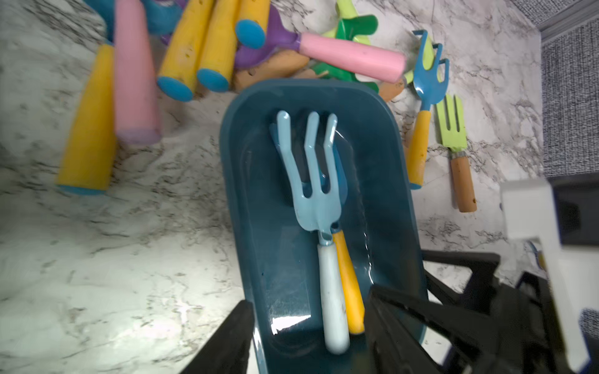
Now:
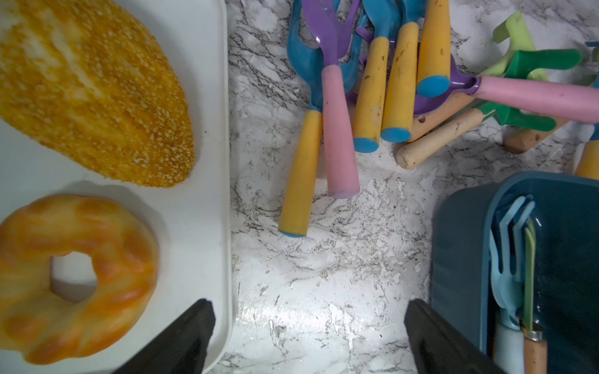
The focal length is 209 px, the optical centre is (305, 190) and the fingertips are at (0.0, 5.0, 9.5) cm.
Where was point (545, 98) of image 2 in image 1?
[353, 56]
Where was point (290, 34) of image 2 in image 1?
out of view
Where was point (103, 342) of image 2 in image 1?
out of view
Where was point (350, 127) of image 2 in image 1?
[150, 65]
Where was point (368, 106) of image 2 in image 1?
[175, 46]
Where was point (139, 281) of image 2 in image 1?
out of view
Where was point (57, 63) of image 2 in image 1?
out of view
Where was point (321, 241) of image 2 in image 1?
[140, 203]
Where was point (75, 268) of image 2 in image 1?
out of view
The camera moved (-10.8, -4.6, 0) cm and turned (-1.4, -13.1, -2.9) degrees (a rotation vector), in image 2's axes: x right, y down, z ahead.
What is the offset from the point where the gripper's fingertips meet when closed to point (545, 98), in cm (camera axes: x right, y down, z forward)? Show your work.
Same point in image 1: (353, 56)
Lens distortion: small
Without the rotation = (353, 56) rotated by (1.4, 13.1, 2.9) degrees = (416, 40)
Disparity in x = 416 - 545 = -129 px
Pixels from centre = 416 - 305 = 111 px
Depth = (focal length * move right - pixels from centre * move ahead) / disparity = (209 * (-10.8) - 111 * 0) / (-129) = (-2257.2 - 0) / (-129) = -2257.2 / (-129) = 17.5 cm
Right of the camera ~ 20.2 cm
Down from the camera ~ -7.2 cm
From the fingertips = (right, down, depth) - fingertips = (20.2, -7.2, 17.5) - (0.0, 5.0, 9.5) = (20.2, -12.2, 8.0) cm
Between the fingers? no
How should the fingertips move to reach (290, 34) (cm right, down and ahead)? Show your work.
Same point in image 1: out of view, so can't triangulate
Estimated depth ~ 18.0 cm
Right of the camera ~ -1.3 cm
Down from the camera ~ -12.6 cm
From the fingertips = (right, down, depth) - fingertips = (-1.3, -12.6, 18.0) - (0.0, 5.0, 9.5) = (-1.3, -17.6, 8.5) cm
Between the fingers? no
